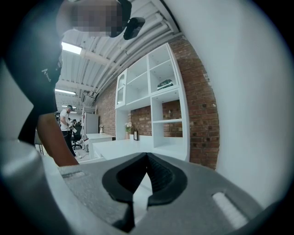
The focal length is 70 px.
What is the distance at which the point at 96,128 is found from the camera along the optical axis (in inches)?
95.75

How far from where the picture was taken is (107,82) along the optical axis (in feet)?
6.722

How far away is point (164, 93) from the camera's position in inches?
23.14

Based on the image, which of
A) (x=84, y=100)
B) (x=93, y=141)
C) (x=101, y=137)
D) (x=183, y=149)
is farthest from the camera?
(x=84, y=100)

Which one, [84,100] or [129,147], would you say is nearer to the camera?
[129,147]

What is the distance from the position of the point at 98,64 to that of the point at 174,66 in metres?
2.505

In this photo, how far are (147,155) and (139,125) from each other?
1.100 meters

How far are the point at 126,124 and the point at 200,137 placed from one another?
3.548 ft

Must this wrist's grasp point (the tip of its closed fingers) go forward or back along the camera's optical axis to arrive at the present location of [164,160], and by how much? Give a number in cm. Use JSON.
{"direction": "back", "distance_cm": 2.6}

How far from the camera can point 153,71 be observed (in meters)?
0.722

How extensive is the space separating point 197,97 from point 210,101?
0.159 meters

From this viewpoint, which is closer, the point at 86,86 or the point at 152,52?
the point at 152,52

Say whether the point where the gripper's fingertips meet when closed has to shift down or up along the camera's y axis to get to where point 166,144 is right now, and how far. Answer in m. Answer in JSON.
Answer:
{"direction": "down", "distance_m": 0.239}

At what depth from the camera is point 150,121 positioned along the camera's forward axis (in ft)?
3.445

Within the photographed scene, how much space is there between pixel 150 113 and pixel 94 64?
8.147 feet

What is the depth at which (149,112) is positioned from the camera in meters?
1.072

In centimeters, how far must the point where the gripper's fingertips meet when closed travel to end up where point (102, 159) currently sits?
60.8

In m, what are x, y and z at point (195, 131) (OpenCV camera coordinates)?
(0.526, 0.159, 0.664)

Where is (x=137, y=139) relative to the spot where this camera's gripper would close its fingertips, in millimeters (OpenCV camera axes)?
(-139, 297, 946)

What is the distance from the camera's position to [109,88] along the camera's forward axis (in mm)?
2244

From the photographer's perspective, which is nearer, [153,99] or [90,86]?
[153,99]

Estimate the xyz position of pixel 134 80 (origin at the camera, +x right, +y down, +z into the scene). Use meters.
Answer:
(-0.175, -0.510, 0.897)

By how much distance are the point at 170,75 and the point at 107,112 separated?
2.111 m

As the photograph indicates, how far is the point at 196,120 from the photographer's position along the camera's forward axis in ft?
2.189

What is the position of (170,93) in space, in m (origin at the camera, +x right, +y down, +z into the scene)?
(0.204, -0.211, 0.574)

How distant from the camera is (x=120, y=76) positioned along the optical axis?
3.693 feet

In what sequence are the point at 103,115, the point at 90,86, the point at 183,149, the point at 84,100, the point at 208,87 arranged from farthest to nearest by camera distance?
the point at 84,100
the point at 90,86
the point at 103,115
the point at 208,87
the point at 183,149
